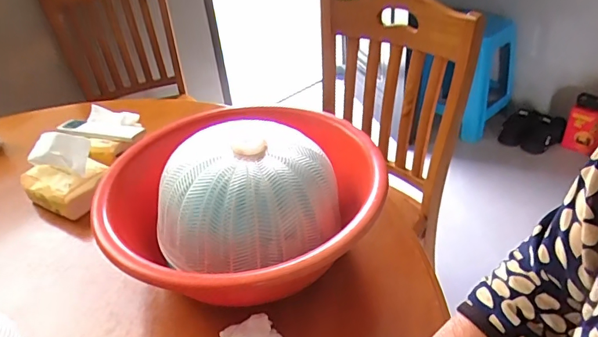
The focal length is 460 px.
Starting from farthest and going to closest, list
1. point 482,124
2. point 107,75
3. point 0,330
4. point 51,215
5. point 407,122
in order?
point 482,124 > point 107,75 > point 407,122 > point 51,215 > point 0,330

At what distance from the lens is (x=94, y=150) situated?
0.815m

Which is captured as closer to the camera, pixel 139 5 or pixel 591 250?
pixel 591 250

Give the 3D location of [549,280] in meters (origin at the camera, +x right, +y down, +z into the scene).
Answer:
(0.187, 0.084, 0.340)

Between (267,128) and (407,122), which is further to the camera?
(407,122)

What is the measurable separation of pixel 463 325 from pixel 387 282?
8.85 inches

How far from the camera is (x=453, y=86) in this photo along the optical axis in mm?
986

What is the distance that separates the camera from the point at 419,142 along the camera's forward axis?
3.655ft

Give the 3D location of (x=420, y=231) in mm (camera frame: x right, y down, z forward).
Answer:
(305, 158, 1141)

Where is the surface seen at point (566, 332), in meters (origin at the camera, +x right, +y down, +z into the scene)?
(0.200, 0.123, 0.340)

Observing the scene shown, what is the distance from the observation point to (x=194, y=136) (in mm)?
609

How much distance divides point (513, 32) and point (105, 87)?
5.921 ft

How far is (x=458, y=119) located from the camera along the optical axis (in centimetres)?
103.8

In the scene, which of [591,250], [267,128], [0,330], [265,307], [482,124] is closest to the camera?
[591,250]

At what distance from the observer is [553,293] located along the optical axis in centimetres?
34.0

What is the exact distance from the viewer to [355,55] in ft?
3.956

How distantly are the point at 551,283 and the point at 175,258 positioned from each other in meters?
0.398

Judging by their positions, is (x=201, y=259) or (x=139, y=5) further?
(x=139, y=5)

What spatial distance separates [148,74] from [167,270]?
4.478 ft

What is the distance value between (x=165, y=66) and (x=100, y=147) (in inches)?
34.10

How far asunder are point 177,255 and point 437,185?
75.1cm

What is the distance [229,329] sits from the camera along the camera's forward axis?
0.525 metres

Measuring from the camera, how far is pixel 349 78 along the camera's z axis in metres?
1.212
